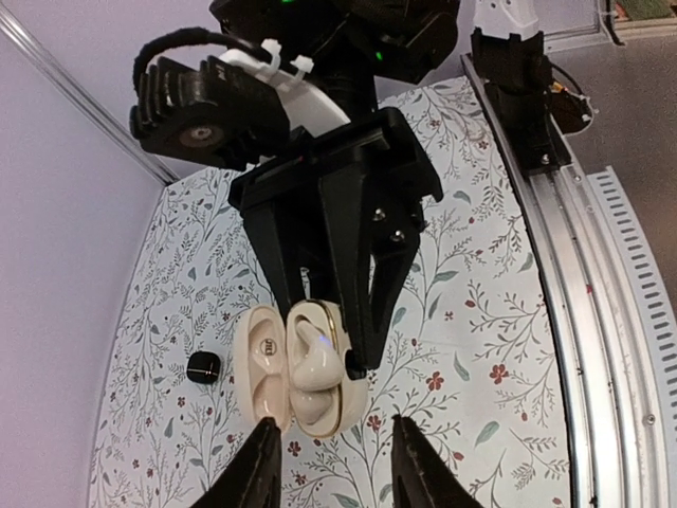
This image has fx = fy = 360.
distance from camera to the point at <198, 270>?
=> 57.6 cm
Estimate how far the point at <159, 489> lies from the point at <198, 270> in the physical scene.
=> 35.6 cm
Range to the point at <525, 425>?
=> 26.8 cm
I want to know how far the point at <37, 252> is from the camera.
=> 50.4 cm
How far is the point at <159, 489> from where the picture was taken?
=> 38.9 cm
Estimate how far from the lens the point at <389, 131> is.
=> 15.1 cm
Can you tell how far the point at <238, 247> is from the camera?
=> 55.8 cm
